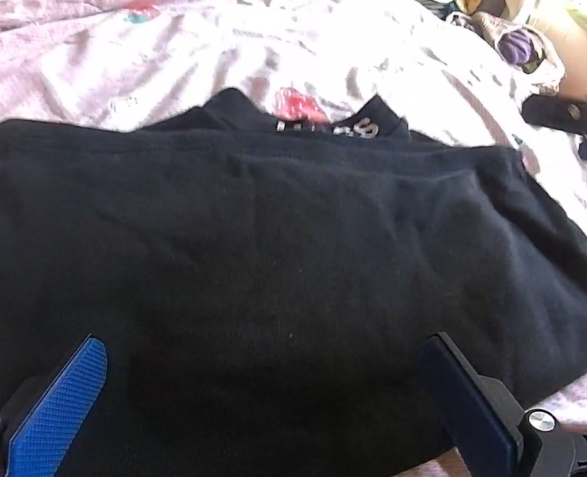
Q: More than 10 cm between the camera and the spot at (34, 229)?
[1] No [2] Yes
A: 2
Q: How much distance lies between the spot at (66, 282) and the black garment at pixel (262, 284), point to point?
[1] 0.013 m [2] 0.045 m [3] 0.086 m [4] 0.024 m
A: 3
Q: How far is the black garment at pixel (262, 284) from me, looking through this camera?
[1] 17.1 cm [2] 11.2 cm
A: 1
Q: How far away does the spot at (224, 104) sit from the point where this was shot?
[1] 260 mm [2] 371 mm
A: 1
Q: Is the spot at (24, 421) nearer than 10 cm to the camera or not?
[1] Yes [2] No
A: 1
